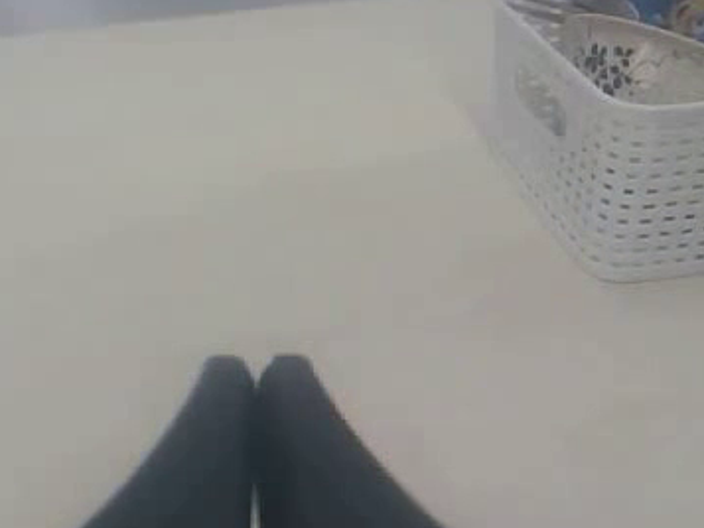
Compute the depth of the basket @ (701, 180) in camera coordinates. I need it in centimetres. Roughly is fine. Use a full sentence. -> The depth of the basket @ (701, 180) is 42 cm.
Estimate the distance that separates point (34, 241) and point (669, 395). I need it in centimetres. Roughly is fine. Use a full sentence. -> Point (669, 395) lies at a distance from point (34, 241) of about 29 cm.
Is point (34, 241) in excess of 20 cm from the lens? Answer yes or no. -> yes
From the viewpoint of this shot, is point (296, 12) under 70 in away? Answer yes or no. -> yes
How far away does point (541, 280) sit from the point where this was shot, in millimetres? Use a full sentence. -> The distance between the lens and point (541, 280) is 436 mm.
